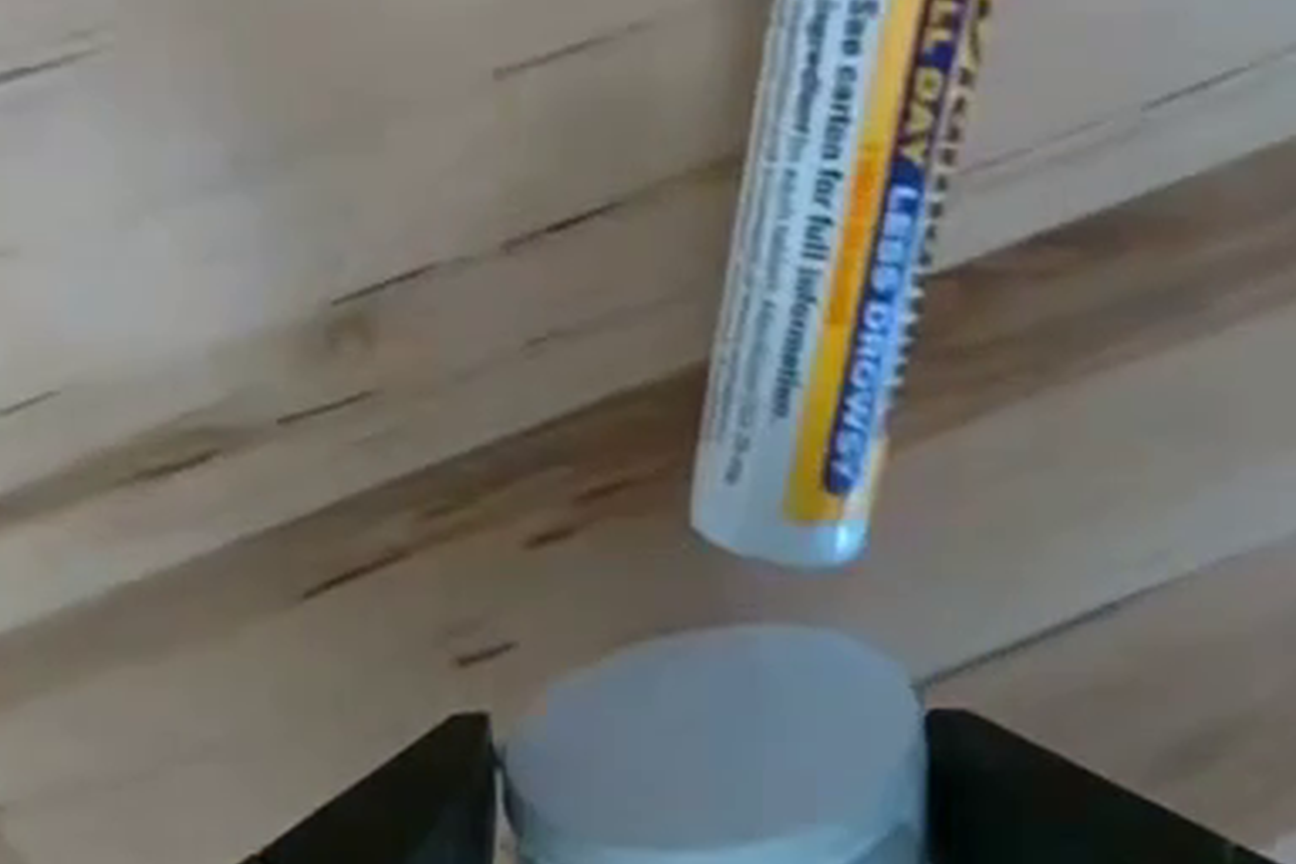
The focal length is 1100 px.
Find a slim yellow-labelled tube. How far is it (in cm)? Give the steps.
Pixel: (835, 264)
Endpoints: (733, 230), (932, 270)
Size in pixels = sqrt((932 - 733)**2 + (270 - 230)**2) = 203 px
True size ~ 1.7 cm
Distance = focal length * true size / size in pixels = 1100 * 1.7 / 203 = 9.2 cm
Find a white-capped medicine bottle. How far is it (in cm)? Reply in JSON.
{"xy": [710, 788], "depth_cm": 9.4}
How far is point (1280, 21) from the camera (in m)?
0.10
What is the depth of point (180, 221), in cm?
9.7
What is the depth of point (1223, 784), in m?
0.14
